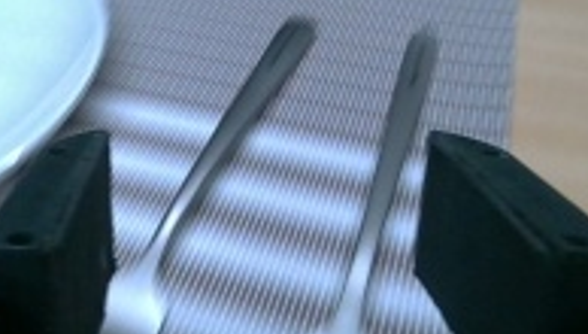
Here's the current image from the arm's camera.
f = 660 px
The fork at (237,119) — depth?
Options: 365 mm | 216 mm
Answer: 216 mm
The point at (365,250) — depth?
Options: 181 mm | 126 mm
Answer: 181 mm
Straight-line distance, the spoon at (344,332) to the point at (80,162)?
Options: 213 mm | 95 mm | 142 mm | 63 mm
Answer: 95 mm
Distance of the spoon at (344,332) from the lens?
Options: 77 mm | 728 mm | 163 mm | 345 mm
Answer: 163 mm
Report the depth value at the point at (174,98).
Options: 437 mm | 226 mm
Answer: 226 mm
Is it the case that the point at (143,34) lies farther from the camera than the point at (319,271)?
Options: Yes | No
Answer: Yes
